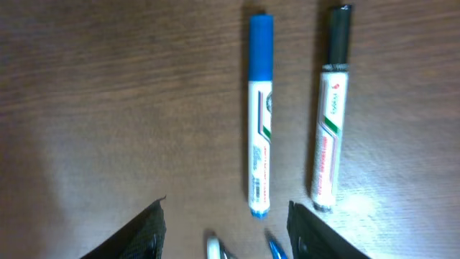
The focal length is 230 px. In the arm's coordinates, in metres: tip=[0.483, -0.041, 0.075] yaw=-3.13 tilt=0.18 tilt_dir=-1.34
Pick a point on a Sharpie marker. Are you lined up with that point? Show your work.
Sharpie marker: pixel (261, 22)
Going straight down, the gripper lands at: (232, 146)
Offset right in the picture ≈ 0.017 m
Offset up in the picture ≈ 0.084 m
Picture right, in the arm's axes = (cos(yaw), sin(yaw)) = (cos(-3.13), sin(-3.13)) = (-1.000, -0.012)
Picture up, in the arm's axes = (-sin(yaw), cos(yaw)) = (0.012, -1.000)
Move = offset right · picture right + offset up · picture up = 0.017 · (-1.000, -0.012) + 0.084 · (0.012, -1.000) = (-0.016, -0.084) m
Target = tip + move = (0.483, -0.041) + (-0.016, -0.084) = (0.467, -0.125) m
Length of the move = √((-0.016)² + (-0.084)²) = 0.086 m
Lined up (within 0.02 m)? 0.086 ≥ 0.02, so no
